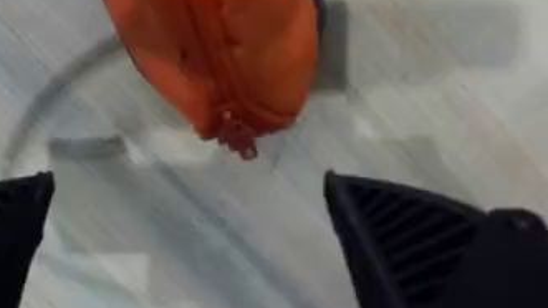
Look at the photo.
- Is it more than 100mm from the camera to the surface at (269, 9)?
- yes
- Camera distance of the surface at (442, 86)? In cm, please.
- It's roughly 29.5cm from the lens.
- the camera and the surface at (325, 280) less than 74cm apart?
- yes
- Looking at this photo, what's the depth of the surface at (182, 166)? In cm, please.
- Its depth is about 29.4cm.
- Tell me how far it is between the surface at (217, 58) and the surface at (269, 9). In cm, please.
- Approximately 2.7cm.
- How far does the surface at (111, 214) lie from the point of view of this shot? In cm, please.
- That's 29.7cm.
